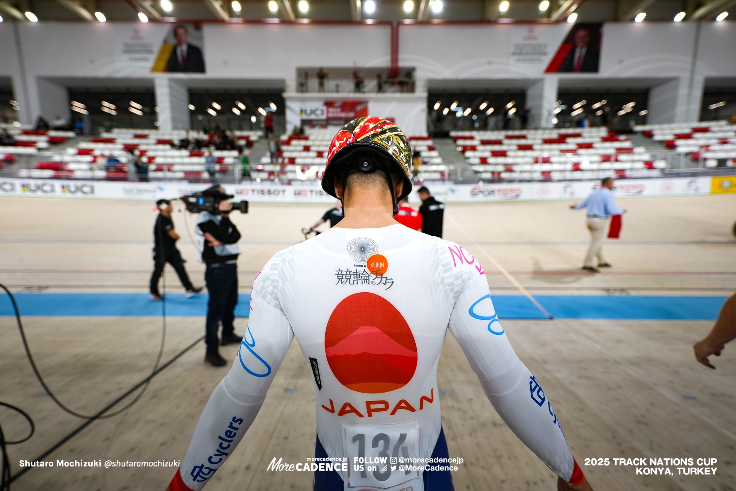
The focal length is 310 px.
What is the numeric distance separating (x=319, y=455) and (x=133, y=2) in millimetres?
28190

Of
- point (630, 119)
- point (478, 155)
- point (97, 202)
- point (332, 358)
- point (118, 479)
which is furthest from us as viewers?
point (630, 119)

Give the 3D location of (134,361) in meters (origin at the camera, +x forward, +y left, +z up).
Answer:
(3.19, 2.40, -1.19)

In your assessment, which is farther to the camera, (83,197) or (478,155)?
(478,155)

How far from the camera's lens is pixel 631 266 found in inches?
244

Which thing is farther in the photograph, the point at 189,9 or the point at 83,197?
the point at 189,9

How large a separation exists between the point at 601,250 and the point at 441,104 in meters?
22.1

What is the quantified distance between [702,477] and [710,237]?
9.01 meters

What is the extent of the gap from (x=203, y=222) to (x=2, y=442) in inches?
78.0

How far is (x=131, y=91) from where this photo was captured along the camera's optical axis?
974 inches

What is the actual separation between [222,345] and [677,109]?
106 feet

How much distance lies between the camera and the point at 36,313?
13.9 feet

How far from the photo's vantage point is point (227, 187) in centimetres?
1384

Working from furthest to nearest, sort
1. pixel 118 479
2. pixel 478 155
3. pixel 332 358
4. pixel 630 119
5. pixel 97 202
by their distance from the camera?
pixel 630 119 > pixel 478 155 > pixel 97 202 > pixel 118 479 > pixel 332 358

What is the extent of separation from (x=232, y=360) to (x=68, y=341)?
2036 mm

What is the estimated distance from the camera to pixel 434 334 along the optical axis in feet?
2.77

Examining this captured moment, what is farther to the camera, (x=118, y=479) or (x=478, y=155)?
(x=478, y=155)

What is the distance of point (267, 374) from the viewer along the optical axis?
2.88ft

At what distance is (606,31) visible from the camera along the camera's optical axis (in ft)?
68.8

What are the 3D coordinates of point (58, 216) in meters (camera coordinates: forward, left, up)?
(10.07, 10.02, 0.95)

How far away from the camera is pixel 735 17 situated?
20.6 metres

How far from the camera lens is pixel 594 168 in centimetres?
1484

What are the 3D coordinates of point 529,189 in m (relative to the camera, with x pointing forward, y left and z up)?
(14.26, -7.39, 2.58)
